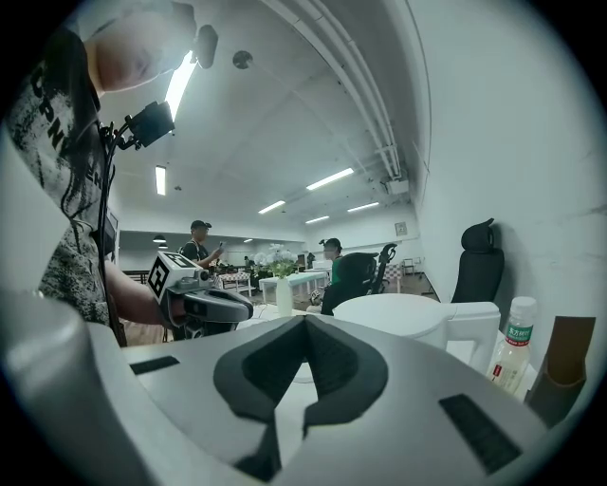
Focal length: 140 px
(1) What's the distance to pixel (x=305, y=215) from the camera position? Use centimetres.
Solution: Looks like 582.9 cm.
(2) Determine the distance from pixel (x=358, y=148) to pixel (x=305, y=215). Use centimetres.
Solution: roughly 332.9 cm
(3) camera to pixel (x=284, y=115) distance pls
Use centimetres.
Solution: 212.5 cm, roughly.
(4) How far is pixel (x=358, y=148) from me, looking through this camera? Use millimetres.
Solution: Looks like 2991 mm.
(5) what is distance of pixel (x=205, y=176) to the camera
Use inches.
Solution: 136.6 in from the camera.
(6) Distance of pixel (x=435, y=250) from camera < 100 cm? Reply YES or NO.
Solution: NO
